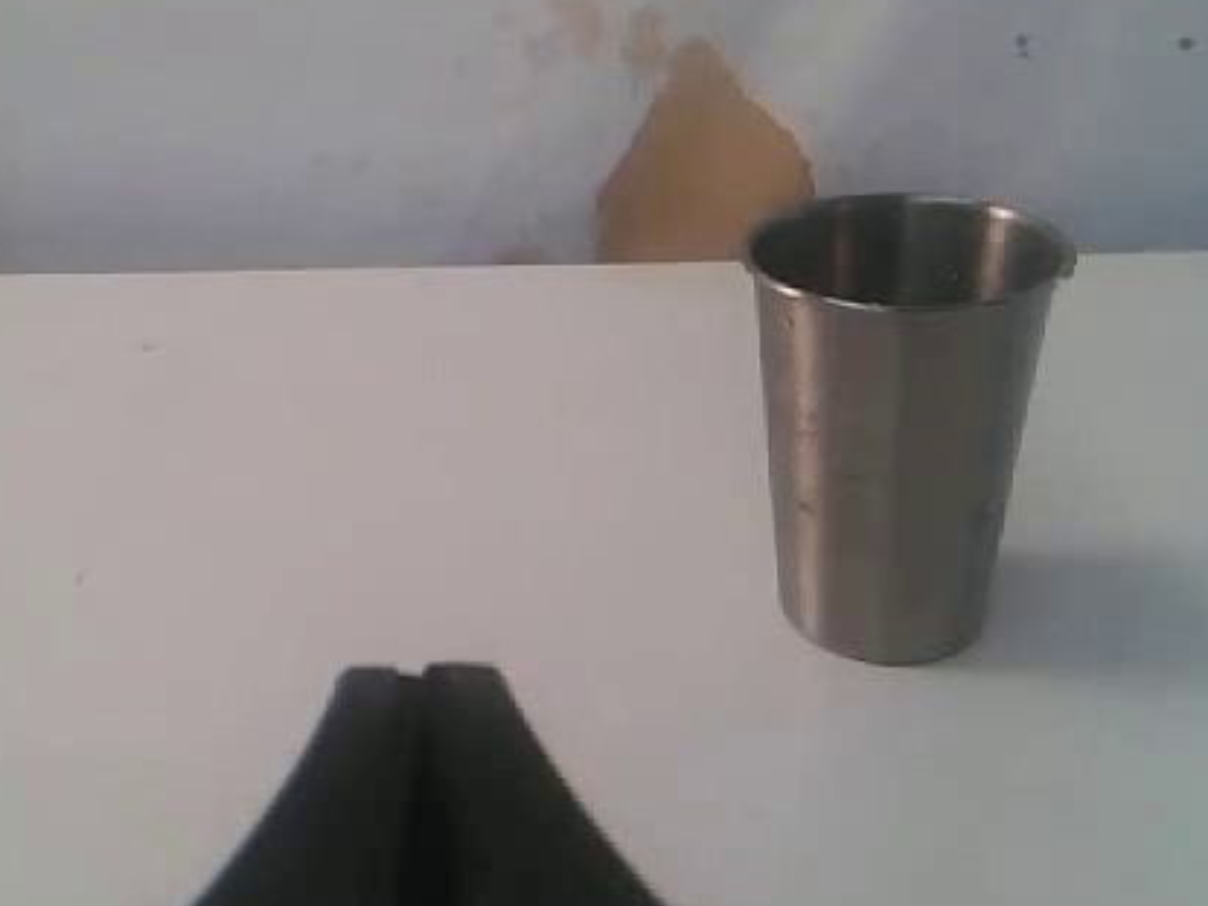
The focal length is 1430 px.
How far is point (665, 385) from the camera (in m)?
0.60
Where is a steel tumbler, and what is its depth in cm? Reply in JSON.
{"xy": [900, 429], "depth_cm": 38.9}
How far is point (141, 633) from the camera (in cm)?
46.8
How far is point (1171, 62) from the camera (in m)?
0.69
